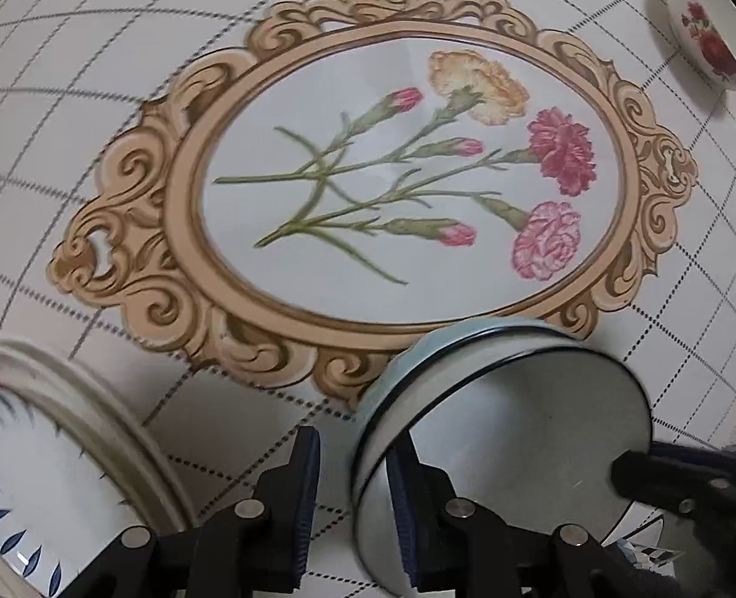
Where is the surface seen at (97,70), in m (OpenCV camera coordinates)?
(-0.139, -0.127, 0.133)

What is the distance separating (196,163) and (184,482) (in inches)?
6.37

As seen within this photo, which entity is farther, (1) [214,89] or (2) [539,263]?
(2) [539,263]

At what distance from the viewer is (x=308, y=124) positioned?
0.152m

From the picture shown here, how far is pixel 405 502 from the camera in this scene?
0.249 feet

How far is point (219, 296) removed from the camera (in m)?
0.158

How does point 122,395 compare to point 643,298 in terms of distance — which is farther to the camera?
point 643,298

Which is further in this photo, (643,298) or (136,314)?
(643,298)

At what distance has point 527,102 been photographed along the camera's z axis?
0.530ft

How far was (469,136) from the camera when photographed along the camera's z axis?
0.527 feet

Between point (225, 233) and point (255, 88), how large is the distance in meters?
0.069

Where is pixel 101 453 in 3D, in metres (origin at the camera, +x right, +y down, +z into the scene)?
(-0.109, 0.061, 0.116)

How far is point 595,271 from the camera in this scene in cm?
17.7

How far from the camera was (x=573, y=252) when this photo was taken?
17.4 centimetres

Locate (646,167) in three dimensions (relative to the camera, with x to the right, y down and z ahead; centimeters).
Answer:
(17.0, -8.5, 17.4)

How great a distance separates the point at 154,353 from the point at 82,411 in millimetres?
48

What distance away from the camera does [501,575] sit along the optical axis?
5.0 centimetres

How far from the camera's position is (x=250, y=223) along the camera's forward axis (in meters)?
0.155

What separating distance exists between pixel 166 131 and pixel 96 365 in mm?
121

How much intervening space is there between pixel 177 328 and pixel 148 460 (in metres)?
0.061

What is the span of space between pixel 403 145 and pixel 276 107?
0.059 metres
